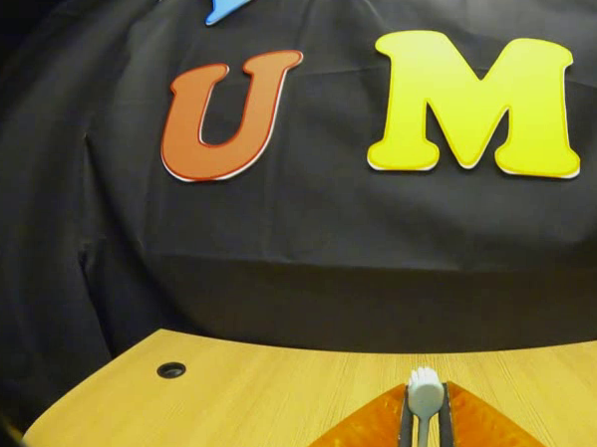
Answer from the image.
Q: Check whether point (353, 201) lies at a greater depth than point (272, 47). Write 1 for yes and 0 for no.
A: 0
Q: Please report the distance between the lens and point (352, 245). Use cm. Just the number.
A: 46.1
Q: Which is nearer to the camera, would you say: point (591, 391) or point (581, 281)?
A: point (591, 391)
